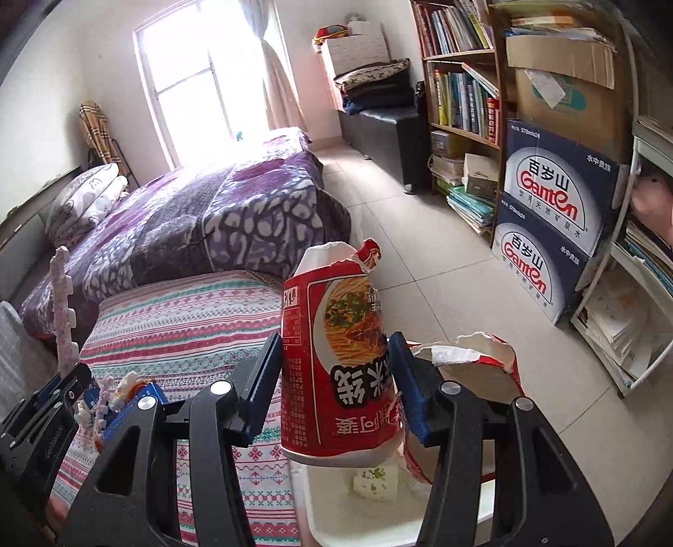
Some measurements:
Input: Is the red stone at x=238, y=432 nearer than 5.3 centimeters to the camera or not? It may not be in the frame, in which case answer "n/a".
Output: n/a
Input: Point to a red noodle cup, then give the depth in centimeters. It may not be in the frame, in which case answer "n/a".
Output: x=337, y=337, 10.0 centimeters
